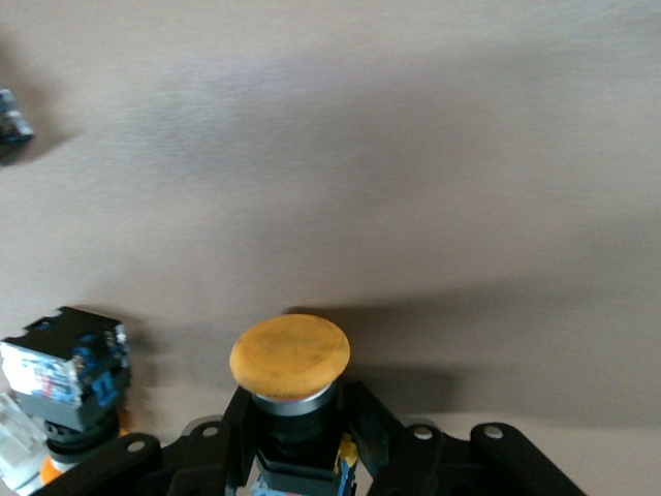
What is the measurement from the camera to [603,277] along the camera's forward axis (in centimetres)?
11.3

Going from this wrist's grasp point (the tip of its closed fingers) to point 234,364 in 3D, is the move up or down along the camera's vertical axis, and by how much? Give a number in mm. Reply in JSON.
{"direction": "up", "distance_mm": 25}

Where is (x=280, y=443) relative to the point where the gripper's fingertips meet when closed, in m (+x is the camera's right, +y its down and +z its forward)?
(-0.006, 0.002, -0.037)

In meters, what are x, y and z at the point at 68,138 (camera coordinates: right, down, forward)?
(-0.095, -0.040, 0.143)

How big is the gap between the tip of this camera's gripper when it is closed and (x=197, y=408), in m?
0.060

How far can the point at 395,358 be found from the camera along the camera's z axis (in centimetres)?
14.4

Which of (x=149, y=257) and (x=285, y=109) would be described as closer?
(x=285, y=109)

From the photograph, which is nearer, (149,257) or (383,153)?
(383,153)

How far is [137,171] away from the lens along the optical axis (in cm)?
14.1

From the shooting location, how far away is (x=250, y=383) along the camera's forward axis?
11.6 cm

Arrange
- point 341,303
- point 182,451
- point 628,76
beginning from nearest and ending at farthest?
point 628,76 → point 182,451 → point 341,303

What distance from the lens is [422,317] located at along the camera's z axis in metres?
0.134

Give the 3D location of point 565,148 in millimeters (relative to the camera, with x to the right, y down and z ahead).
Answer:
(60, -26, 102)

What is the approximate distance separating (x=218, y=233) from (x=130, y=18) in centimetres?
7.1

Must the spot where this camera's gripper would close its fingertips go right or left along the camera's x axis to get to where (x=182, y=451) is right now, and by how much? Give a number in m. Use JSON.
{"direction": "left", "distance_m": 0.032}

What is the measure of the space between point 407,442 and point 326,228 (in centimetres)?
6.7

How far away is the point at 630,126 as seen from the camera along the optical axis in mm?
97

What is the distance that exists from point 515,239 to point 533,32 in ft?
0.175

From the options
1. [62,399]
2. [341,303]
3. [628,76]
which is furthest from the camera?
[62,399]

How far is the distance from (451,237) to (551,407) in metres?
0.071

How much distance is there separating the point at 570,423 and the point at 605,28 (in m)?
0.121

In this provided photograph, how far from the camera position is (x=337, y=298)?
0.140 m

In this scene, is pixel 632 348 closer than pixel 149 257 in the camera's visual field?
Yes

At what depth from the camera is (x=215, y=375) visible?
0.572 ft

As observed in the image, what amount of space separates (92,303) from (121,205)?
0.057 meters

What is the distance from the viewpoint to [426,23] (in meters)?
0.099

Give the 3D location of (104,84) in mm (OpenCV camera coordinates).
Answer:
(-75, -54, 130)
